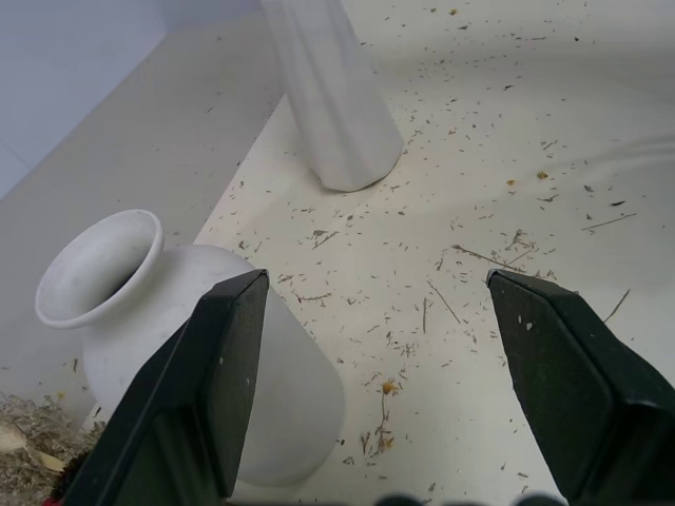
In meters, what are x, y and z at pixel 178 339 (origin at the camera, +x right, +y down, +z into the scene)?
(-0.028, 0.015, 0.073)

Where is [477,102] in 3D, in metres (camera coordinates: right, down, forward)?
(0.117, -0.130, 0.349)

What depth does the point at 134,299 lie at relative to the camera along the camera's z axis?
5.07 inches

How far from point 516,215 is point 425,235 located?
57 millimetres

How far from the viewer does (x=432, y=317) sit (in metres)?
0.234

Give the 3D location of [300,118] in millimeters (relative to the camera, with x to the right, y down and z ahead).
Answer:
(-27, -96, 289)

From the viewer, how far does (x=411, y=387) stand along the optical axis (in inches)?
8.35

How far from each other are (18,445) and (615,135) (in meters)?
0.401

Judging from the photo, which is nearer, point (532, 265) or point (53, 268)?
point (53, 268)

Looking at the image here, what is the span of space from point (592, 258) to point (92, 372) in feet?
0.785

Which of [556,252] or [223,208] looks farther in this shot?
[223,208]

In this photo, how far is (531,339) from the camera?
8.4cm

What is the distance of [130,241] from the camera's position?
14.4 cm

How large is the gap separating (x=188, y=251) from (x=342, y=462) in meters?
0.125

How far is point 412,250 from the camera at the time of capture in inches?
10.63

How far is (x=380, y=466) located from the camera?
0.634 feet

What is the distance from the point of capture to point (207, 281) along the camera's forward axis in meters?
0.142

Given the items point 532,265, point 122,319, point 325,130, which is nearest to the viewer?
point 122,319

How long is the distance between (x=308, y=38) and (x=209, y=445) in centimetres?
24.0

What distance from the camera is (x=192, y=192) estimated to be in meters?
0.409

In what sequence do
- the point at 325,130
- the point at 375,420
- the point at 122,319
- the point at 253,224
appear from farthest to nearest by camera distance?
the point at 253,224 → the point at 325,130 → the point at 375,420 → the point at 122,319

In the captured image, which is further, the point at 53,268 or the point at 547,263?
the point at 547,263

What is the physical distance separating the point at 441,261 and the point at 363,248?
2.18 inches
